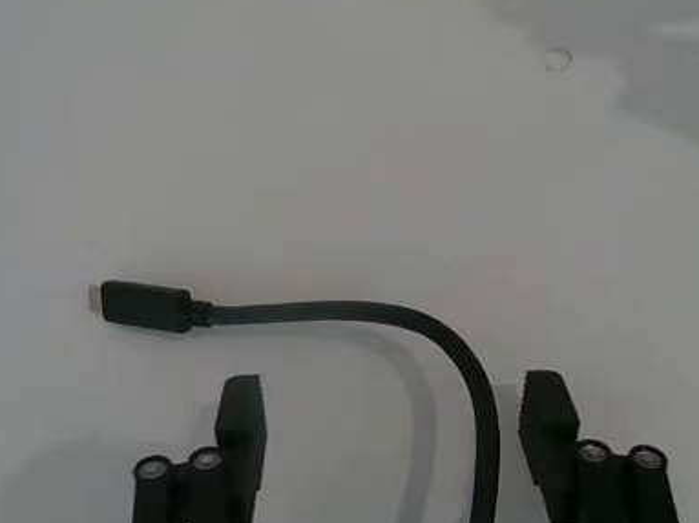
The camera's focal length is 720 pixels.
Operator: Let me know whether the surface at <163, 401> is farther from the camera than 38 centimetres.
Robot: Nope.
